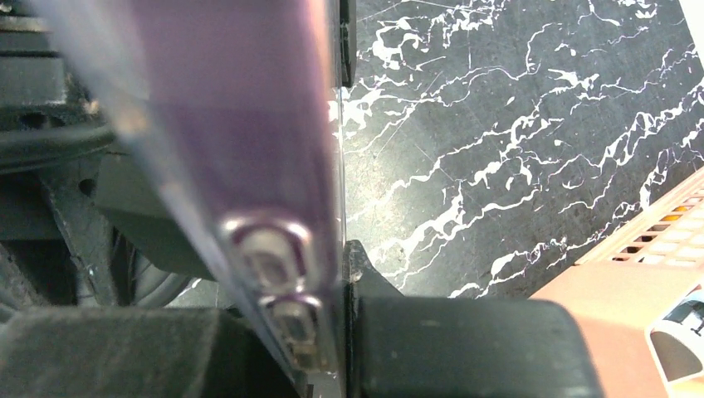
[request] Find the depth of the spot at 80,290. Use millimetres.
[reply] 161 mm
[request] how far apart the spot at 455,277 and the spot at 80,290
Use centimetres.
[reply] 22 cm
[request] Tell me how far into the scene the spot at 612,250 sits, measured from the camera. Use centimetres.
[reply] 30 cm
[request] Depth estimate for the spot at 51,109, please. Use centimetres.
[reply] 8 cm
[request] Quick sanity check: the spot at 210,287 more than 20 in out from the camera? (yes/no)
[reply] no
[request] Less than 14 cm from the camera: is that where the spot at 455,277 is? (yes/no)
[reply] no
